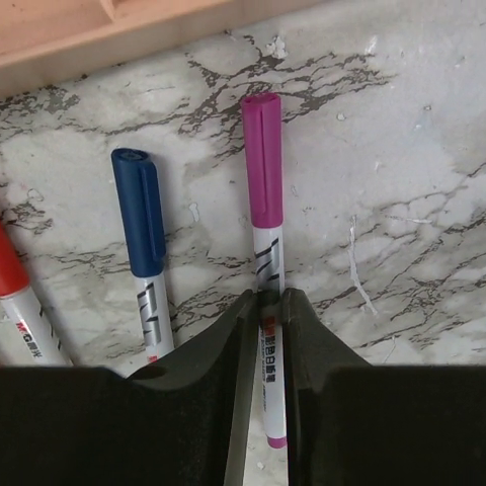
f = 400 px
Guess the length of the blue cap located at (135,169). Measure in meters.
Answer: around 0.042 meters
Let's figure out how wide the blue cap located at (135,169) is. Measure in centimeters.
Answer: around 1.2 centimeters
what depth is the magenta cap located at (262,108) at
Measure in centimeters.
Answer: around 11.5 centimeters
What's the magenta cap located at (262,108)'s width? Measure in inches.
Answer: around 0.4 inches
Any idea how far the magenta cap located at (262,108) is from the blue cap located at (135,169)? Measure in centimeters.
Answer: around 4.3 centimeters
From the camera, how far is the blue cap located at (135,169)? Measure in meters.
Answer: around 0.120 meters
